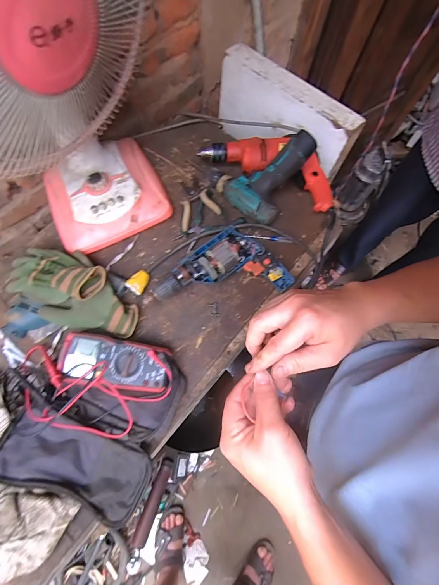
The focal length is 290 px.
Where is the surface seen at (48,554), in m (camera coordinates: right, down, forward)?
(-0.257, 0.394, 0.430)

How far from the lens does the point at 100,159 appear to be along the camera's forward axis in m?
0.608

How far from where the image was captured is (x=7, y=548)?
1.375 ft

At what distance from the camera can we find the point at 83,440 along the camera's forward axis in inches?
18.66

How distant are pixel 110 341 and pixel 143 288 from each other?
4.80 inches

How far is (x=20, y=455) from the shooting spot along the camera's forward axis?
0.440 metres

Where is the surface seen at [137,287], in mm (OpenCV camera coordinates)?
(-162, -10, 562)

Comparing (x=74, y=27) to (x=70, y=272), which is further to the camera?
(x=70, y=272)

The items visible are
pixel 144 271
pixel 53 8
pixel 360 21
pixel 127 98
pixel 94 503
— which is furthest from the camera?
pixel 360 21

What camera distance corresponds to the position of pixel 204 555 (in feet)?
3.605

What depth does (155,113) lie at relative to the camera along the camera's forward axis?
2.661ft

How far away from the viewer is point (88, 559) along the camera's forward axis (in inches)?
40.53

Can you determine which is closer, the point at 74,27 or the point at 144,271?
the point at 74,27

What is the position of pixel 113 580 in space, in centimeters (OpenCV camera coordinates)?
(-38.4, 104.4, 103.8)

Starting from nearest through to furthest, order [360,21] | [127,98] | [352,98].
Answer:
[127,98]
[360,21]
[352,98]

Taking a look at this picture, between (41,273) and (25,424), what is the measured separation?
0.250 metres

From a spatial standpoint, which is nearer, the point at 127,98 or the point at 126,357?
the point at 126,357

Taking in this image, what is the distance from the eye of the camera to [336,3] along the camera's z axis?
732 mm

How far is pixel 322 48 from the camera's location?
2.919 feet

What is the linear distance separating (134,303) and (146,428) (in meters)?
0.228

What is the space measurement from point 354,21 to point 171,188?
0.741 metres

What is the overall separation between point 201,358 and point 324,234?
1.232ft

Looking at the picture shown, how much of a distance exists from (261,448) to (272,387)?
5.8 cm
